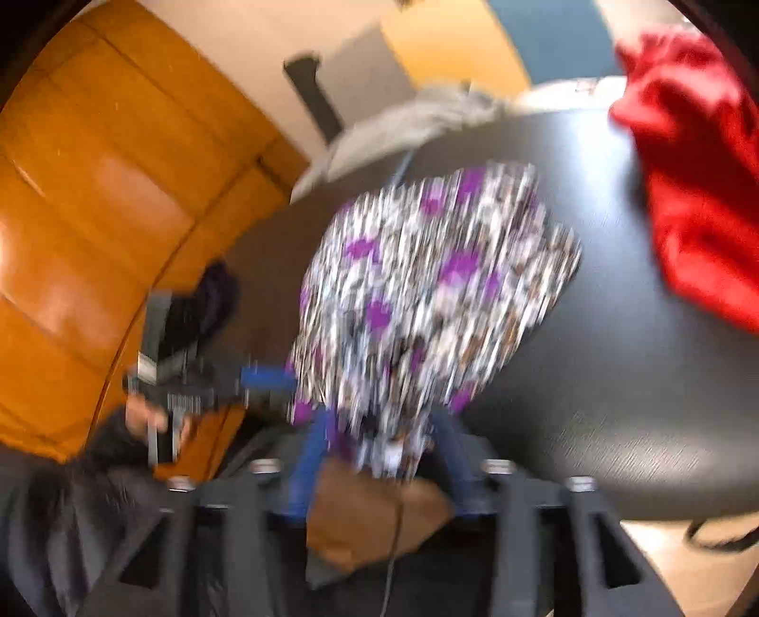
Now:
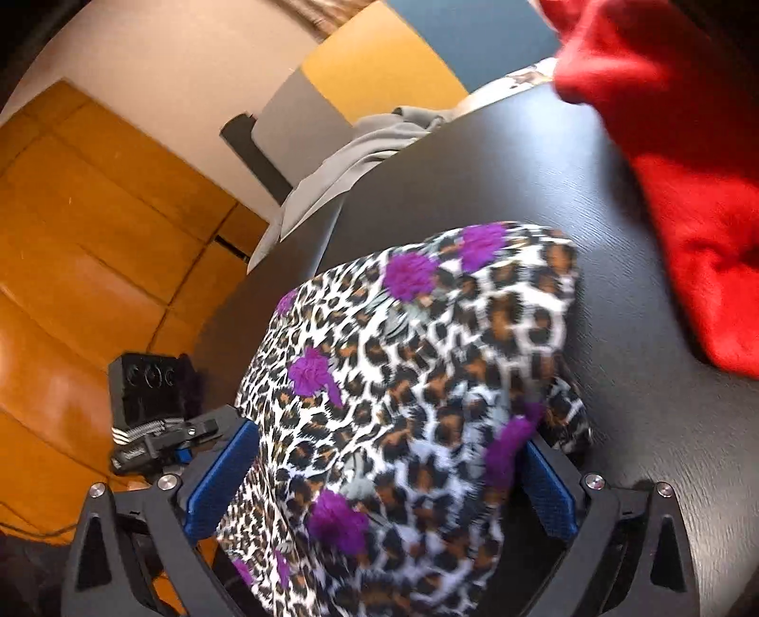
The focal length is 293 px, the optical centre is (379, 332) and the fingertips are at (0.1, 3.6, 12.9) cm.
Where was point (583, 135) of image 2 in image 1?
[617, 150]
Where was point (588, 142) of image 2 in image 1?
[619, 155]
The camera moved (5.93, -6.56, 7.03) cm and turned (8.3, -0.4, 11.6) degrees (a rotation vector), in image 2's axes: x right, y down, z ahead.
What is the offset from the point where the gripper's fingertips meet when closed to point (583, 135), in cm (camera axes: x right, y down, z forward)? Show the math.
Match in image 1: (617, 150)
Lens distortion: too large to triangulate
Estimated depth ≈ 14.2 cm
Right of the camera ≈ 15.4 cm
Down from the camera ≈ -15.0 cm
Offset = (right, down, depth) − fingertips = (15.4, -15.0, 14.2) − (0.1, 3.6, 12.9) = (15.3, -18.6, 1.3) cm
Is that point where the fingertips would close? no
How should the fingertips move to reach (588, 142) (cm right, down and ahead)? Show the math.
Match in image 1: (619, 155)
Lens distortion: too large to triangulate
Estimated depth ≈ 13.6 cm
Right of the camera ≈ 15.2 cm
Down from the camera ≈ -13.8 cm
Offset = (right, down, depth) − fingertips = (15.2, -13.8, 13.6) − (0.1, 3.6, 12.9) = (15.1, -17.4, 0.7) cm
Is that point where the fingertips would close? no
